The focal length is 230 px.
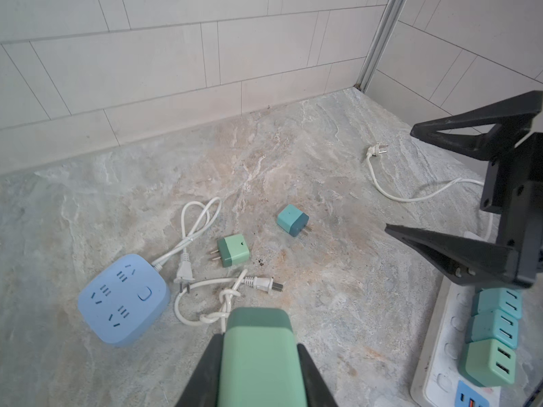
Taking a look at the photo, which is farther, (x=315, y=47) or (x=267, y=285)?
(x=315, y=47)

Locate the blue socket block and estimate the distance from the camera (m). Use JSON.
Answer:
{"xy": [124, 299], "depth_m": 0.288}

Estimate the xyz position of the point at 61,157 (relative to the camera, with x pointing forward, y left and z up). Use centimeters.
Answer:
(47.9, 47.3, 9.7)

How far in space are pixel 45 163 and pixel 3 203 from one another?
0.370 feet

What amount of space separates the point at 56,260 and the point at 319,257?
0.44m

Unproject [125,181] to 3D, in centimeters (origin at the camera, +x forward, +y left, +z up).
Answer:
(45.0, 30.4, 4.1)

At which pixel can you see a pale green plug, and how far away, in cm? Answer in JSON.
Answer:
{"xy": [260, 352], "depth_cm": 6.9}

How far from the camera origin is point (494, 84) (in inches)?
23.58

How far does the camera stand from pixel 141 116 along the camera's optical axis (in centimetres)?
52.3

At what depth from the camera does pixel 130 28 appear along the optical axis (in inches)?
16.48

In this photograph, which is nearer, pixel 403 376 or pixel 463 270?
pixel 463 270

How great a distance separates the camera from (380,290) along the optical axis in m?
0.39

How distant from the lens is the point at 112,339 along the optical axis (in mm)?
260

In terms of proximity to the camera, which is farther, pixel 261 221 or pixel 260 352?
pixel 261 221

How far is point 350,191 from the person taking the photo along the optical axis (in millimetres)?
516

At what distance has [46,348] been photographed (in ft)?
0.87

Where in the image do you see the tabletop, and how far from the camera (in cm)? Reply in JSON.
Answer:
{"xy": [325, 211], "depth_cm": 47.3}

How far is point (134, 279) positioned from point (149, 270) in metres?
0.02

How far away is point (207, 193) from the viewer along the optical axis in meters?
0.46

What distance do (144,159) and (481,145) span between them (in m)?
0.55
